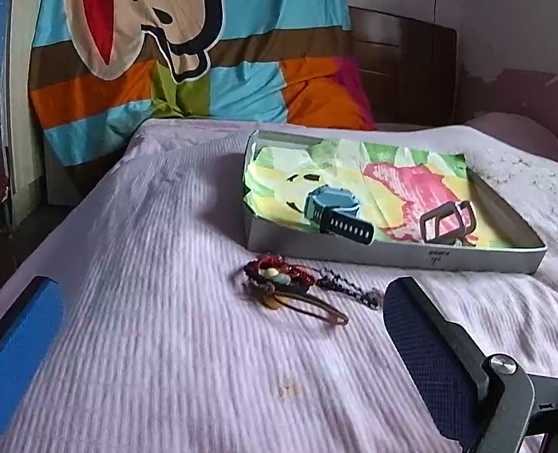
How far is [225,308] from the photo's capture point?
0.247 m

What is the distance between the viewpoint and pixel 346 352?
24.4 cm

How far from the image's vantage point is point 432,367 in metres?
0.087

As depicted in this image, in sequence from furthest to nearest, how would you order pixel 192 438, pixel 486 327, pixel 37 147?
pixel 37 147 > pixel 486 327 > pixel 192 438

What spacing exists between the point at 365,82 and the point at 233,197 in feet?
4.971

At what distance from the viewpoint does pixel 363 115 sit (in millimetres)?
1413

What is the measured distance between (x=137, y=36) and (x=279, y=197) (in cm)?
107.7

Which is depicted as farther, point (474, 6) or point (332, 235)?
point (474, 6)

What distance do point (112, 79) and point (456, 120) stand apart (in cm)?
165.6

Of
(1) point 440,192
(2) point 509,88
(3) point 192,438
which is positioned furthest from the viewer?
(2) point 509,88

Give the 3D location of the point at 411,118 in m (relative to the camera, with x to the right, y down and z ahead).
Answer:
(0.678, -0.511, 1.807)

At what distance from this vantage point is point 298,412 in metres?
0.193

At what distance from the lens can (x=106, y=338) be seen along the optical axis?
0.200 metres

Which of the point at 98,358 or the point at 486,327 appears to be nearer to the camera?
the point at 98,358

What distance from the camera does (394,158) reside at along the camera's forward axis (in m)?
0.552

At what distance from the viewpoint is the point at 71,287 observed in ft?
0.884

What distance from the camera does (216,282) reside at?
0.894 feet

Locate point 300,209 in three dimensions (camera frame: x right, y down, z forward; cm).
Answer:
(2.4, -1.9, 42.3)

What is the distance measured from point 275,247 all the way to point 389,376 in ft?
0.503

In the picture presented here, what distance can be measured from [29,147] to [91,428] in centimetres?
135.8

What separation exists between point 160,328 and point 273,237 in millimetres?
142

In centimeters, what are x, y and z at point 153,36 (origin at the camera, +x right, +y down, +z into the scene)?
(-43.6, -67.2, 120.7)

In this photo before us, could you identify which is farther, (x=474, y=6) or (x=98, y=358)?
(x=474, y=6)
